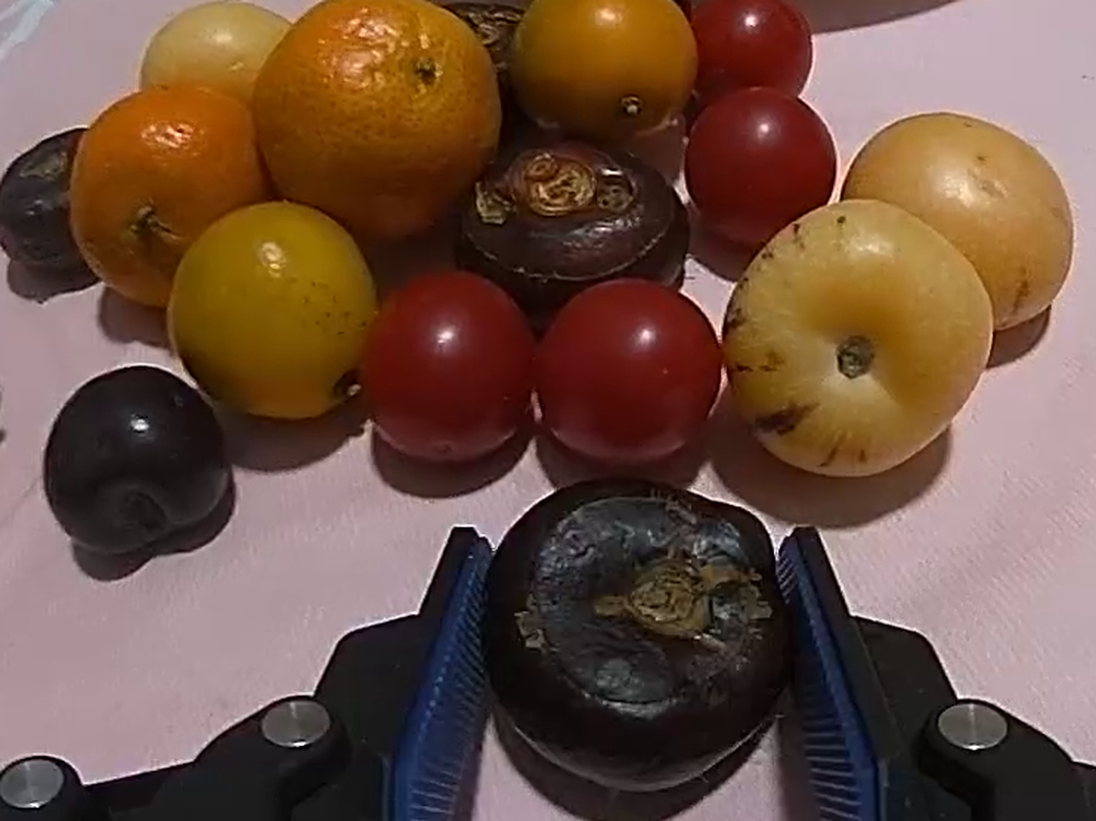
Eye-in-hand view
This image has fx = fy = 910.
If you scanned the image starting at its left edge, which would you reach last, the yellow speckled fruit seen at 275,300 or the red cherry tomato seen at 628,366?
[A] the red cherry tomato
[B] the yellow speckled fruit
A
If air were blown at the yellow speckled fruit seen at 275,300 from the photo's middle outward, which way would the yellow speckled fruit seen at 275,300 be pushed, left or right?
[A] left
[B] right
A
